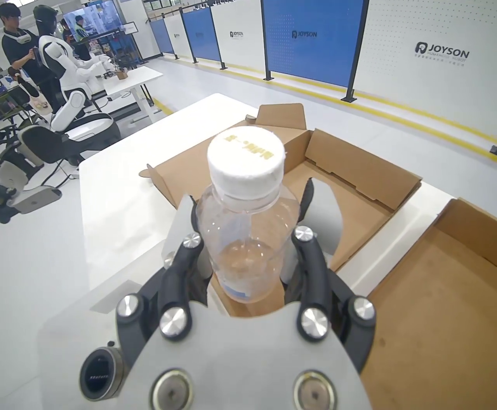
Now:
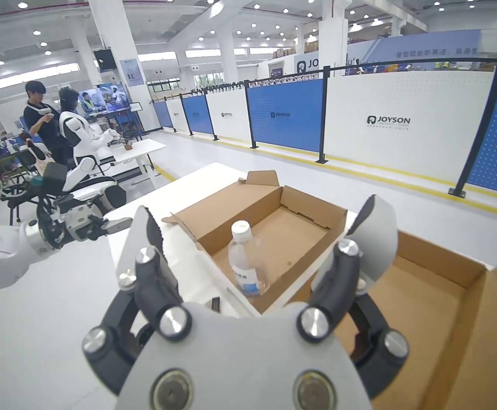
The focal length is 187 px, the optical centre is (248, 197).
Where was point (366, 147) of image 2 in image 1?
[407, 84]
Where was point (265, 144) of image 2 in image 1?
[281, 75]
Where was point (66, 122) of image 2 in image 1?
[46, 49]
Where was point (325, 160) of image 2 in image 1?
[353, 98]
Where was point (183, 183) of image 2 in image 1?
[174, 122]
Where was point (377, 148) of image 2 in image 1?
[422, 86]
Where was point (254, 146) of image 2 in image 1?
[269, 78]
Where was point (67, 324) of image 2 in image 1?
[76, 267]
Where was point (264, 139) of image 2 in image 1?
[281, 69]
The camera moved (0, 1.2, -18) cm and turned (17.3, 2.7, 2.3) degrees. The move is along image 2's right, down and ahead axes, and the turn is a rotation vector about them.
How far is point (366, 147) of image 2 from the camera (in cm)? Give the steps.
In image 1: (407, 84)
Lens distortion: too large to triangulate
Depth ≈ 216.4 cm
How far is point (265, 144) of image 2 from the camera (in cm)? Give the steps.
In image 1: (281, 75)
Lens distortion: small
With the camera's turn undone = (281, 75) rotated by (-17.3, -2.7, -2.3) degrees = (265, 144)
Shift in x = 265 - 265 = 0 px, too small to triangulate
Depth ≈ 368.7 cm
